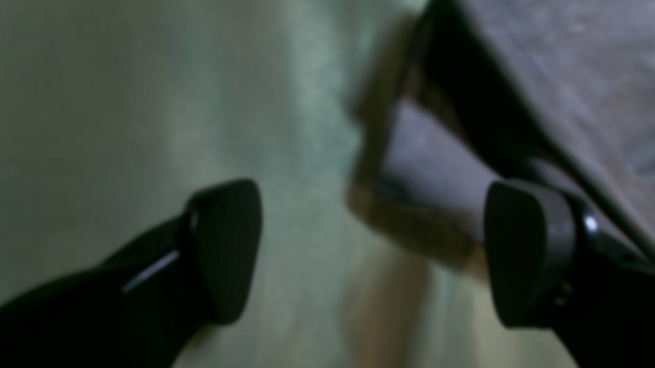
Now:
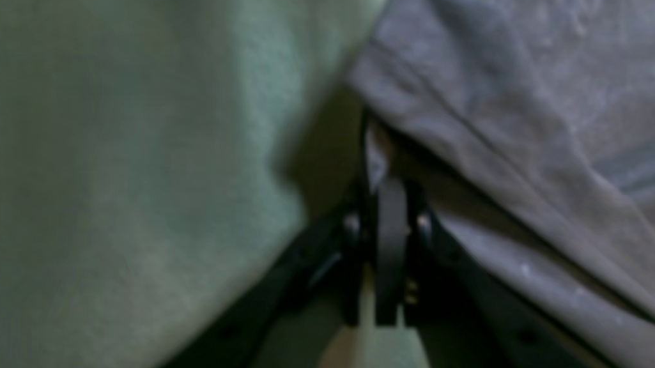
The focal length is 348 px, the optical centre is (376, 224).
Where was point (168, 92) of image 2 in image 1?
[232, 63]
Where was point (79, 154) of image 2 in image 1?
[157, 110]
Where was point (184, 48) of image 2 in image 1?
[246, 27]
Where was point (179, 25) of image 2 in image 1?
[243, 8]
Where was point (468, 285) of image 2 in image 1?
moved
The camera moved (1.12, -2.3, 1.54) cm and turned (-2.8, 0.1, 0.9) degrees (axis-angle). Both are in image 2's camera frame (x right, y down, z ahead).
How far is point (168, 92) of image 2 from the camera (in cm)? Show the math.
In image 1: (232, 63)
Lens distortion: small
Without the rotation = (232, 63) rotated by (2.8, -0.1, -0.9) degrees = (225, 44)
Disparity in x = 225 - 168 = 57 px
Pixels from centre = 225 - 376 = -151 px
Depth = (focal length * move right - pixels from centre * move ahead) / disparity = (348 * 1.12 - (-151) * 1.54) / 57 = (389.76 - (-232.54)) / 57 = 622.3 / 57 = 10.9 cm
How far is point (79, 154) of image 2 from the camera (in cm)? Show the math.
In image 1: (157, 110)
Lens distortion: small
Without the rotation = (157, 110) rotated by (2.8, -0.1, -0.9) degrees = (150, 94)
Disparity in x = 150 - 79 = 71 px
Pixels from centre = 150 - 376 = -226 px
Depth = (focal length * move right - pixels from centre * move ahead) / disparity = (348 * 1.12 - (-226) * 1.54) / 71 = (389.76 - (-348.04)) / 71 = 737.8 / 71 = 10.4 cm
